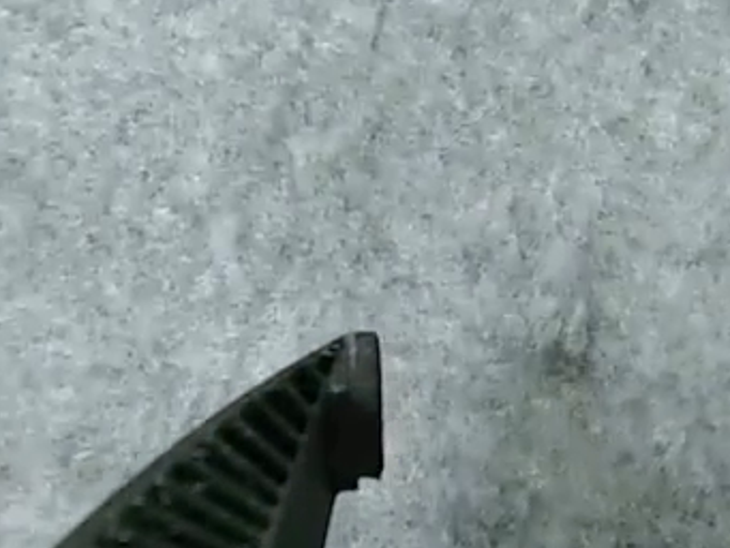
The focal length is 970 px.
Query: Would pixel column 420, row 157 be more than 10 inches from the camera in this shot? (Y/N)
Result: N
Query: Would pixel column 52, row 392 be more than 3 inches from the camera in this shot? (Y/N)
Result: Y
Query: Would pixel column 602, row 418 be more than 10 inches from the camera in this shot? (Y/N)
Result: N
Query: Would pixel column 617, row 43 be more than 15 inches from the camera in this shot? (Y/N)
Result: N
Query: Would pixel column 525, row 172 be more than 4 inches from the camera in this shot? (Y/N)
Result: Y
